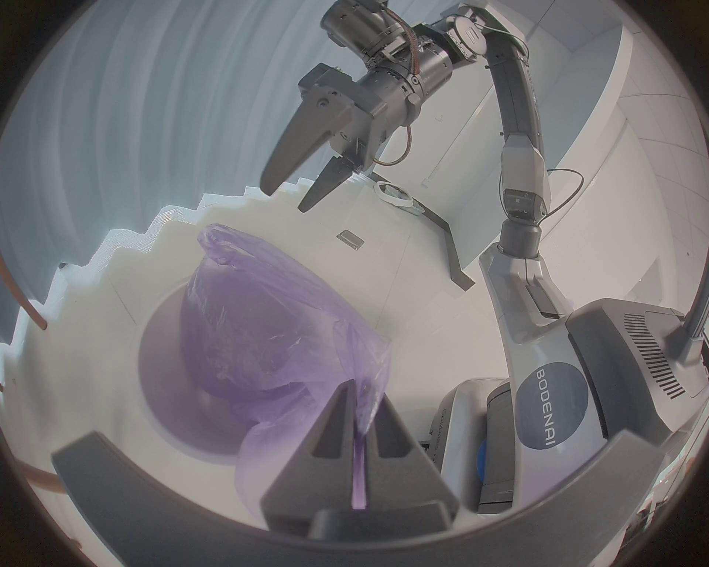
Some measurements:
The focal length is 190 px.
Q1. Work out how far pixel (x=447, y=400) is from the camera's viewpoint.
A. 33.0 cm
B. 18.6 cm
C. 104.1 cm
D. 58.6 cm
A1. A.

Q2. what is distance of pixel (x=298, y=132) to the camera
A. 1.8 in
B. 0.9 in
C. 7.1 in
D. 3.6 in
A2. D.

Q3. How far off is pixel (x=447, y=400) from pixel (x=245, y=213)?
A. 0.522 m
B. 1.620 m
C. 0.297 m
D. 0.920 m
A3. D.

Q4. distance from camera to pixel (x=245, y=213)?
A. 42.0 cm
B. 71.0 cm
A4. B.

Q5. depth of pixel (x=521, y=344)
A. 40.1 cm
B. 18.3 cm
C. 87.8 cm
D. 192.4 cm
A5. B.

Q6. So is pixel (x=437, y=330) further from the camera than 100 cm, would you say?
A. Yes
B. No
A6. B.

